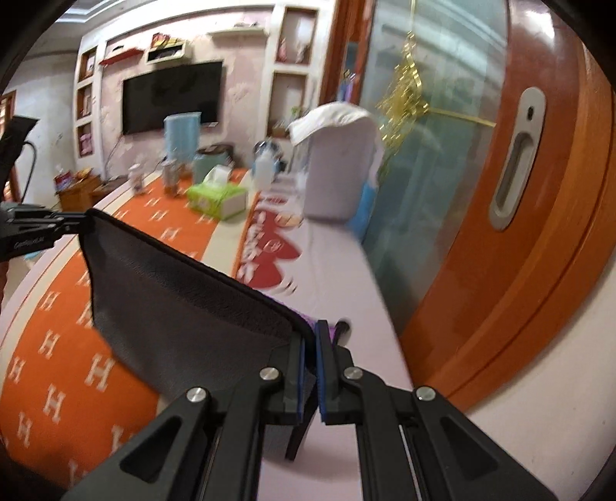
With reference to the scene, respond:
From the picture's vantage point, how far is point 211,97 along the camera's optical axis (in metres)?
1.55

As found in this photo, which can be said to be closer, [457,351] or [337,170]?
[457,351]

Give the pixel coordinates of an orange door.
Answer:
(539, 193)

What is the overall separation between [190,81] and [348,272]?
86.46 inches

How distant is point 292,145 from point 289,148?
4.0 centimetres

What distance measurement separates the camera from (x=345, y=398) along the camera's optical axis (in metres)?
0.07

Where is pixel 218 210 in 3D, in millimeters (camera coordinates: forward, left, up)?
(521, 213, 128)

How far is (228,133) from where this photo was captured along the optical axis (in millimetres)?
1815

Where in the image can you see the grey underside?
(173,301)

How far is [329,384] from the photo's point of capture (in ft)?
0.23

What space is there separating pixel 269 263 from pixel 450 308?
0.32 metres

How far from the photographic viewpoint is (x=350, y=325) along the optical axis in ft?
1.13

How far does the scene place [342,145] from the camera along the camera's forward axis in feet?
1.54

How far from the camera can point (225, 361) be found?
14.6cm

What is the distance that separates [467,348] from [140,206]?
2.661ft

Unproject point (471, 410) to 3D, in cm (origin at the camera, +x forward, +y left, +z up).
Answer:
(17.2, -17.5, -15.7)

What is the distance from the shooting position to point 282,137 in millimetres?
1837

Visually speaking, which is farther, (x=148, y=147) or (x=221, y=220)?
(x=148, y=147)

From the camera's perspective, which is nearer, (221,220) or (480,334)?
(480,334)
